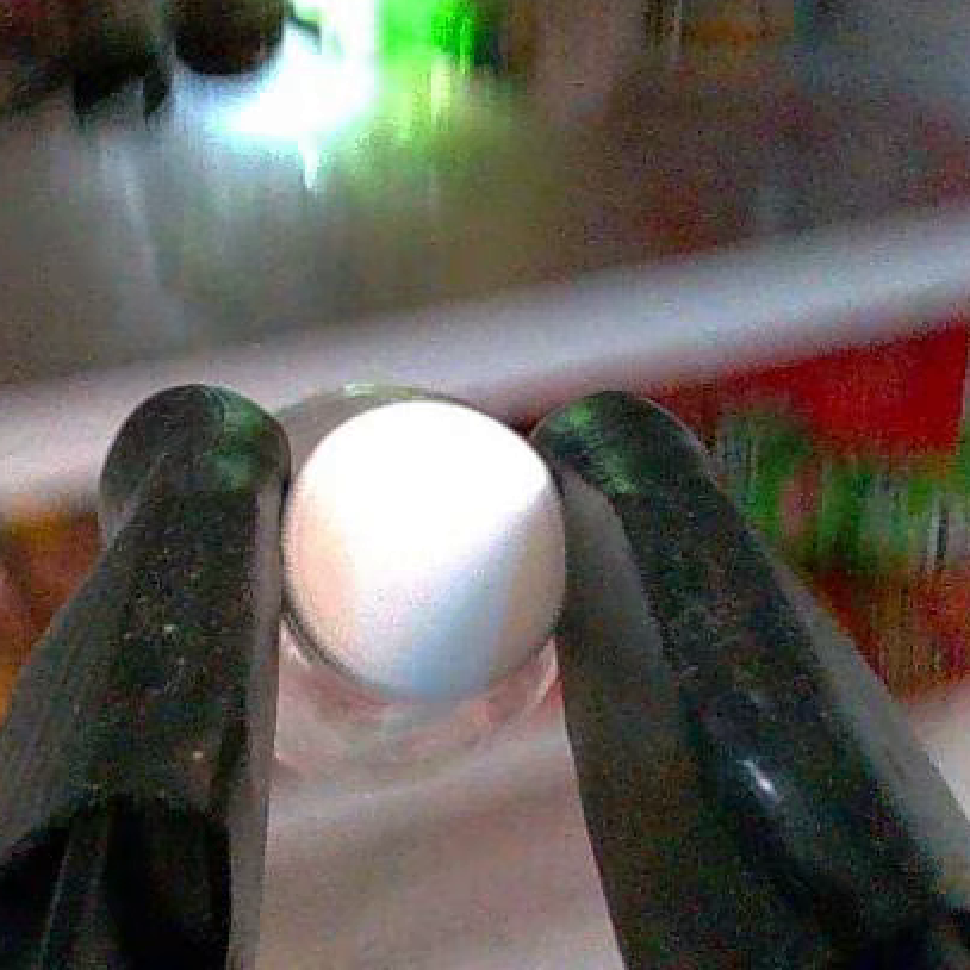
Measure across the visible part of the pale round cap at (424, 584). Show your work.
True size ≈ 2.7 cm
Endpoints: (424, 401), (424, 699)
Size in the image = 699 − 401 = 298 px
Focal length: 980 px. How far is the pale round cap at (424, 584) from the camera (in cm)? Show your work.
Depth = focal length × true size ÷ size in the image = 980 × 2.7 ÷ 298 = 8.9 cm
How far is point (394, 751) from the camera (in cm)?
9.4
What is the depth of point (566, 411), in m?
0.095
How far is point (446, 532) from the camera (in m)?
0.086
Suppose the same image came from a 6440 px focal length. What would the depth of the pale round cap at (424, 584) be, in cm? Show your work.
Depth = focal length × true size ÷ size in the image = 6440 × 2.7 ÷ 298 = 58.3 cm
